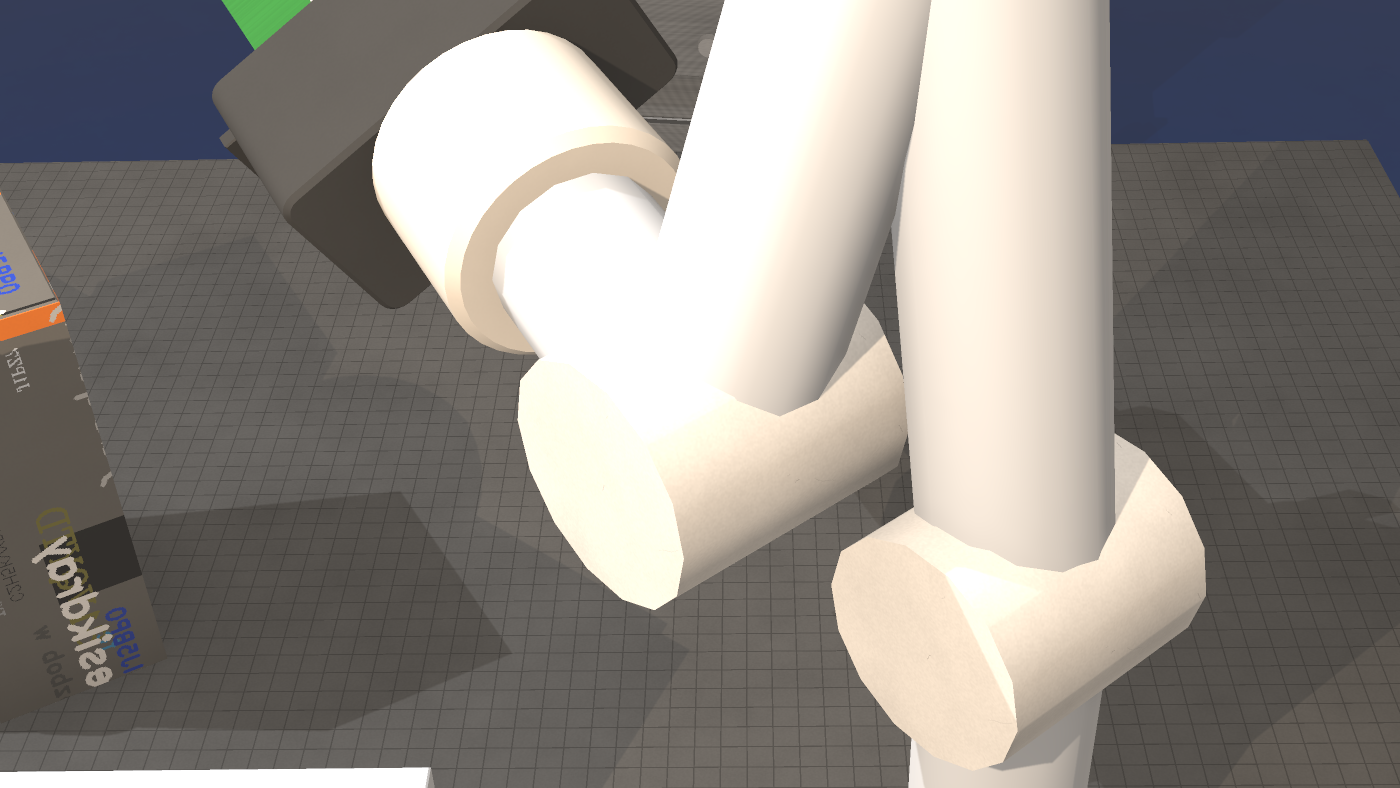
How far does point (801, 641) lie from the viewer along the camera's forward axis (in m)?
0.644

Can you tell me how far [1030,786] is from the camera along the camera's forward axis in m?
0.442

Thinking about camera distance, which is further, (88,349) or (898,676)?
(88,349)

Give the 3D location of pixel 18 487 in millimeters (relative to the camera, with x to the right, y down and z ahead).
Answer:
(-220, 30, 577)

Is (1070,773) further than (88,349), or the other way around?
(88,349)

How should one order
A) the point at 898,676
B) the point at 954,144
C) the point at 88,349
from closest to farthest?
the point at 954,144
the point at 898,676
the point at 88,349

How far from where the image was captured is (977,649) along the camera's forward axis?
39.6cm

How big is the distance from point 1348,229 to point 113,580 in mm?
576

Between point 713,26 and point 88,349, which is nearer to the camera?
point 88,349

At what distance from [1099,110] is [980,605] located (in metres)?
0.110

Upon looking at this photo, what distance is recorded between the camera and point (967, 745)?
1.365 ft

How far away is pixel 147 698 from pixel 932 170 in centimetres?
39.6

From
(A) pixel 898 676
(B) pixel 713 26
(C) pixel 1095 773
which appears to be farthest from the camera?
(B) pixel 713 26

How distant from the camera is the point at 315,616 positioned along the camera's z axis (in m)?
0.661

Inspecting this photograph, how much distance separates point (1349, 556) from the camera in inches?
26.37

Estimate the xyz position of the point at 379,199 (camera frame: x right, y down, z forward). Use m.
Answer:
(-0.085, -0.051, 0.473)

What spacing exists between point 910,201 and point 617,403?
73mm

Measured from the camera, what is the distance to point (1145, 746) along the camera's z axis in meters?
0.600

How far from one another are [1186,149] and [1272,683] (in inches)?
14.54

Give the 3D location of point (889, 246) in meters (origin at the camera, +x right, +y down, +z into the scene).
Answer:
(0.090, -0.070, 0.847)

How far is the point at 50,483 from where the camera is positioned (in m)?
0.582

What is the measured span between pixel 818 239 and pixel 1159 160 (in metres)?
0.587

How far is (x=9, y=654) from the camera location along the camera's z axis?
0.609m
